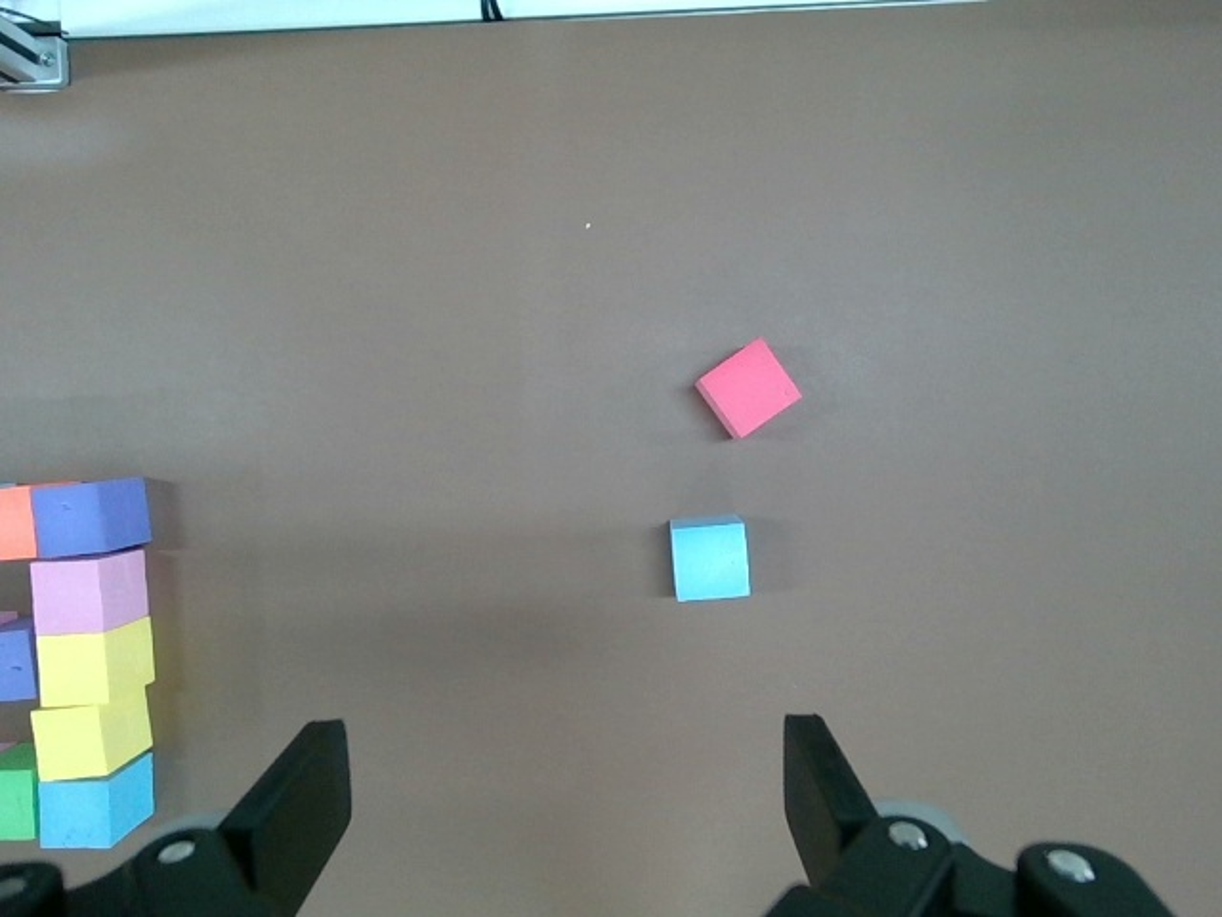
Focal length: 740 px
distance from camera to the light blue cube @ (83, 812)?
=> I'd say 63.0 centimetres.
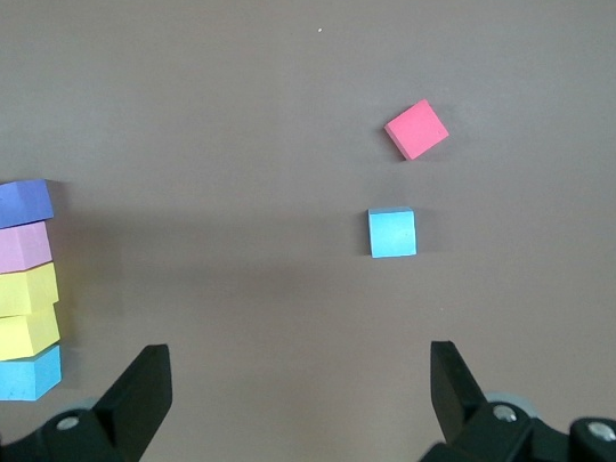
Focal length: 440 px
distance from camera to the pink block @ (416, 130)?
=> I'd say 58.2 centimetres.
